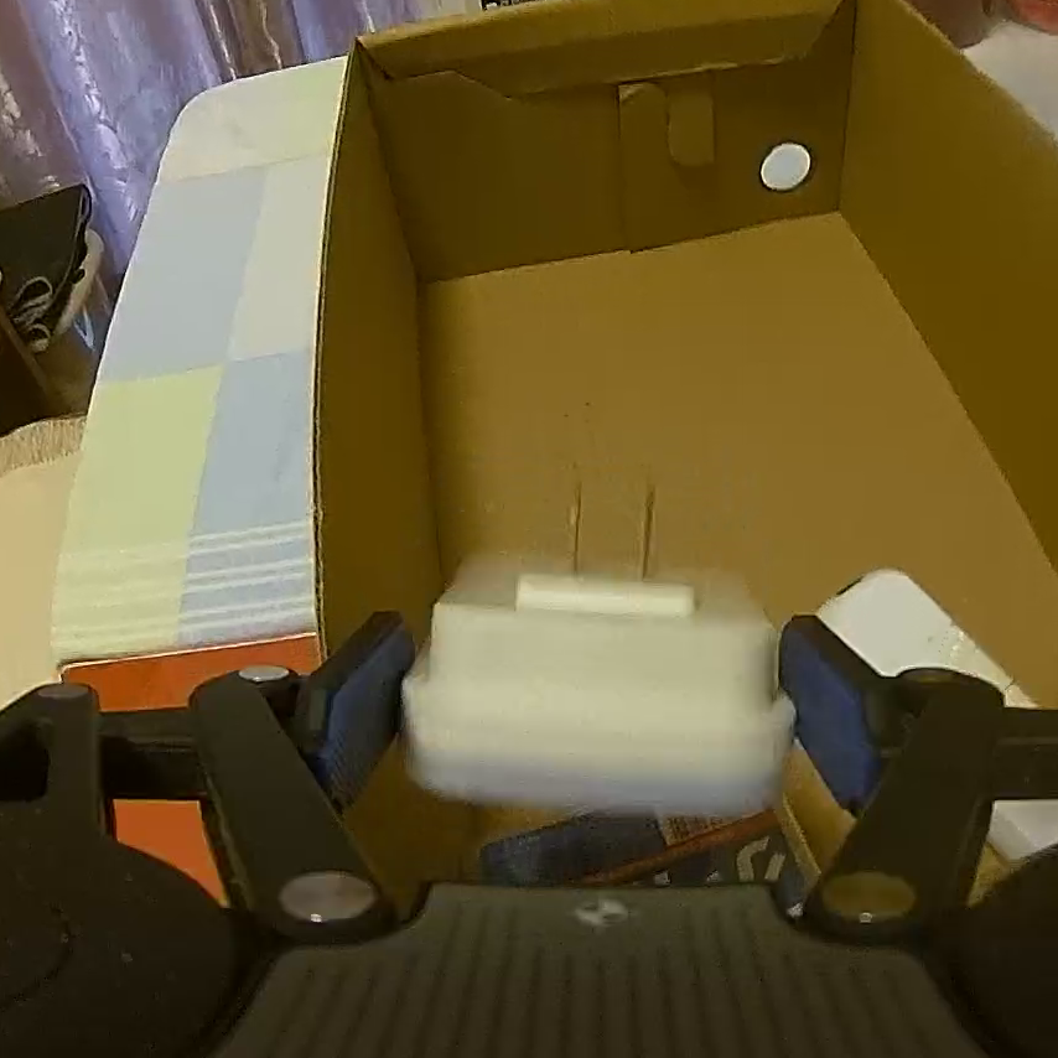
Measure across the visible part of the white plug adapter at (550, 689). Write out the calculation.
Actual size ≈ 5.5 cm
Edge pixels: (406, 677), (791, 709)
Apparent size = √((791 - 406)² + (709 - 677)²) = 386 px
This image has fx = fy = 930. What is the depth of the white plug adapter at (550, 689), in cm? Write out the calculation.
Depth = focal length × actual size / apparent size = 930 × 5.5 / 386 = 13.3 cm
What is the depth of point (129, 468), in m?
0.360
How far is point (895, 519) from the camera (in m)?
0.317
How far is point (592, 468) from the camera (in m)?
0.343
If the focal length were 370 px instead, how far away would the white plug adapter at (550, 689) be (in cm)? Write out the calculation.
Depth = focal length × actual size / apparent size = 370 × 5.5 / 386 = 5.3 cm
